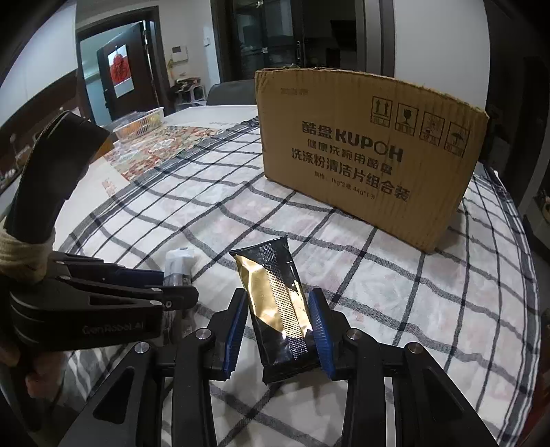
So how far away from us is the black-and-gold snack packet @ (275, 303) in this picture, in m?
0.113 metres
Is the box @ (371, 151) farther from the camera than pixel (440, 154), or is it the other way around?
the box @ (371, 151)
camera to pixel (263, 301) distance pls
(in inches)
4.5 inches
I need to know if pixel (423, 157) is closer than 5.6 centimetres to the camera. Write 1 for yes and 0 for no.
0
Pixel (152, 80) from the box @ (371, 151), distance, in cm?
273.6 centimetres
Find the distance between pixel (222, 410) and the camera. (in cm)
10.6 centimetres
